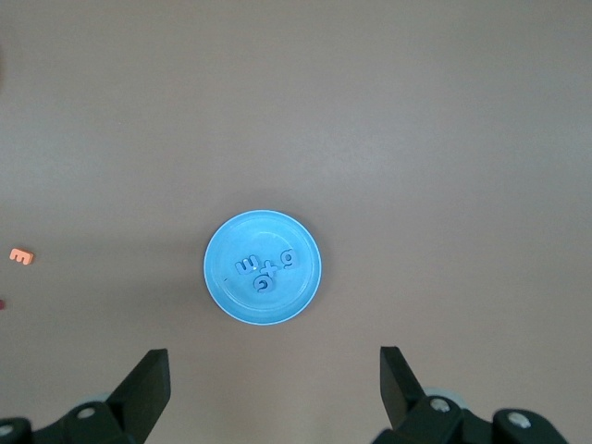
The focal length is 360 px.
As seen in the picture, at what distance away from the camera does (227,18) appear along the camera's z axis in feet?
1.928

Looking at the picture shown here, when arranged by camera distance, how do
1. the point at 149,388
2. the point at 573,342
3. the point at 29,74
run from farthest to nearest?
the point at 573,342 → the point at 29,74 → the point at 149,388

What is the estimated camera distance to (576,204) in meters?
0.630

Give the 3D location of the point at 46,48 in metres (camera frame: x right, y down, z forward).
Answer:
(-0.416, -0.289, 0.586)

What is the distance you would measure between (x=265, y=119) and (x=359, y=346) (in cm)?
43.4

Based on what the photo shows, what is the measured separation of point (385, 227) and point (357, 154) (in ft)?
0.441

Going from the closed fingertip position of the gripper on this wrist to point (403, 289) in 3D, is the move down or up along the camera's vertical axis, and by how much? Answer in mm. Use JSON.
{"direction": "down", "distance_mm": 59}

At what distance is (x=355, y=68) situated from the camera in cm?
60.0

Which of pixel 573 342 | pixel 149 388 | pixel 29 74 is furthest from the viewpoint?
pixel 573 342

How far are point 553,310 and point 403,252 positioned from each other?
0.988 feet

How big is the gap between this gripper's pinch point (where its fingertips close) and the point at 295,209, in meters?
0.465

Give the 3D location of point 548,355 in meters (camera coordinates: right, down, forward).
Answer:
(0.463, 0.245, 0.656)

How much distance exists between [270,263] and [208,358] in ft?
0.687

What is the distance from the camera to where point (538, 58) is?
0.604 metres

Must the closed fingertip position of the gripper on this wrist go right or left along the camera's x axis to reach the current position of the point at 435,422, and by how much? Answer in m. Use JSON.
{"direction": "right", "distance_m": 0.048}

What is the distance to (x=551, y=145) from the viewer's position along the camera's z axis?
24.35 inches

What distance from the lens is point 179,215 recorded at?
2.027 feet

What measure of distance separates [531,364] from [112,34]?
37.02 inches

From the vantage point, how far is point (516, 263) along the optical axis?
0.638 m

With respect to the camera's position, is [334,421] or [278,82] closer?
[278,82]

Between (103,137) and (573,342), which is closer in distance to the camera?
(103,137)

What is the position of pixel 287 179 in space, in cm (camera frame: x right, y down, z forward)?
(-1.9, -7.5, 61.6)

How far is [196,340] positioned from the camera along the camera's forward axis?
0.640 m

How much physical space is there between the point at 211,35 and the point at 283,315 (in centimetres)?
48.8

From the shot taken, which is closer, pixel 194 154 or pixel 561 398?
pixel 194 154

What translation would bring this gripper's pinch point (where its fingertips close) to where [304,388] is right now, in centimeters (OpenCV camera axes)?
(2.3, 24.1, 48.9)

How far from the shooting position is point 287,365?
64.8 cm
